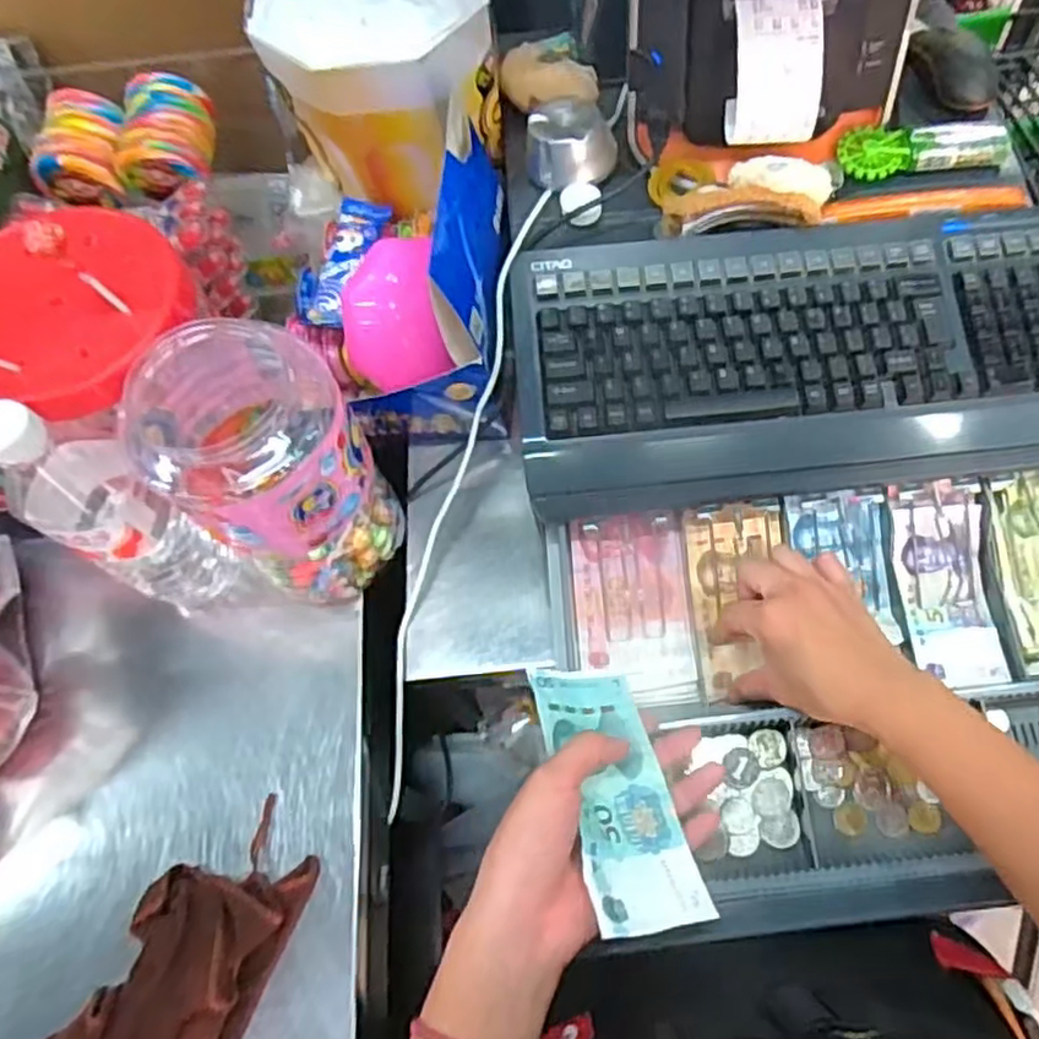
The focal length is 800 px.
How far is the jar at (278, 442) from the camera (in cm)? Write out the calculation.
Edges: (150, 348), (393, 555)
True size: about 21.4 cm
Size in pixels = sqrt((393 - 150)^2 + (555 - 348)^2) = 319 px
Depth = focal length * true size / size in pixels = 800 * 21.4 / 319 = 53.7 cm
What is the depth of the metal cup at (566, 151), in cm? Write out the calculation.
Edges: (525, 145), (617, 145)
True size: about 6.9 cm
Size in pixels = 617 - 525 = 92 px
Depth = focal length * true size / size in pixels = 800 * 6.9 / 92 = 60.0 cm
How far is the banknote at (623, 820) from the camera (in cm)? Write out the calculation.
Edges: (587, 671), (661, 933)
True size: about 14.6 cm
Size in pixels = sqrt((661 - 587)^2 + (933 - 671)^2) = 272 px
Depth = focal length * true size / size in pixels = 800 * 14.6 / 272 = 42.9 cm
